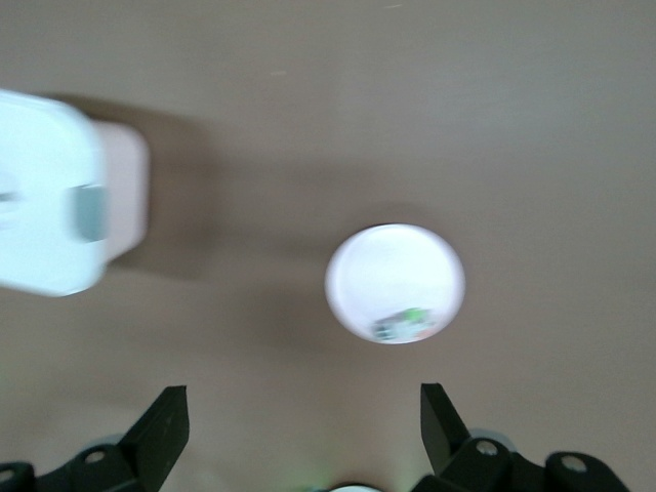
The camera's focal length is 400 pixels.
In this picture, how far from the camera is the spot at column 472, row 443?
Answer: It's roughly 10.8 cm from the lens.
How distant is the spot at column 297, row 294 from the spot at column 89, row 242?
Answer: The distance is about 29.2 cm.
Does the spot at column 99, row 196 appear closer to the camera than the spot at column 206, row 139 in this picture?
Answer: Yes.
i need the depth for the spot at column 297, row 294
Answer: Depth: 62.1 cm.
So how far away from us is the spot at column 89, row 242 in this picture?
Answer: About 47.1 cm from the camera.
distance from camera to the spot at column 128, row 74?
Answer: The camera is 56.3 cm from the spot at column 128, row 74.
Let me check the distance from the spot at column 484, row 120 to the spot at column 99, row 196.
Answer: Estimated: 48.3 cm.
How far apart, point to point, are the spot at column 128, row 74 and the spot at column 206, row 139?
Answer: Estimated: 14.3 cm.
